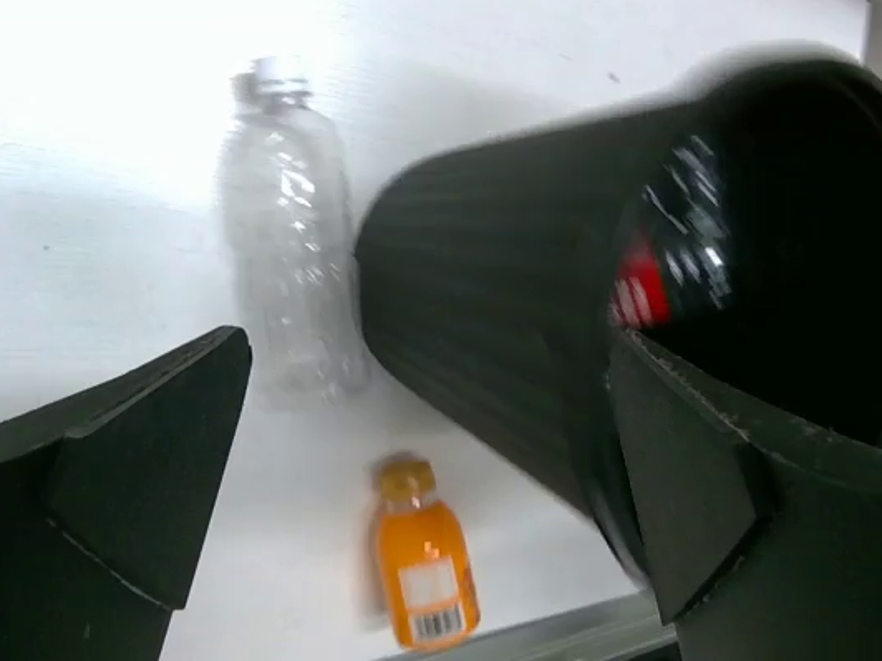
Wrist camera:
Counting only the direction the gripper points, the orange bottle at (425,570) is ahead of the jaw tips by 1.4 inches.
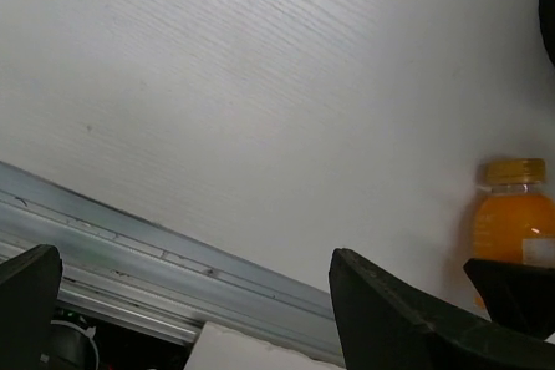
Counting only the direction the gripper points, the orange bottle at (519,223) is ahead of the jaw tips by 5.4 inches.
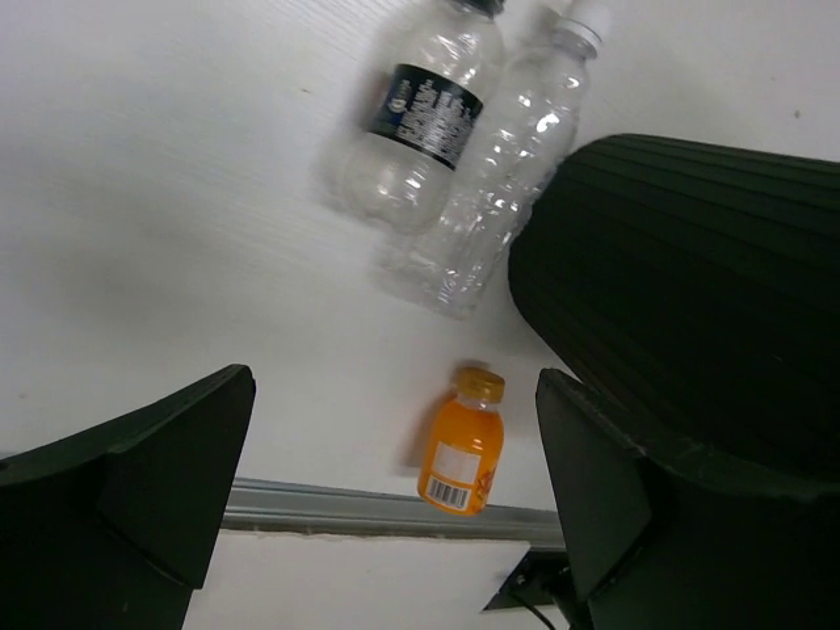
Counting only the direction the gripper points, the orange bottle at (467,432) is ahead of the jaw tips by 4.7 inches.
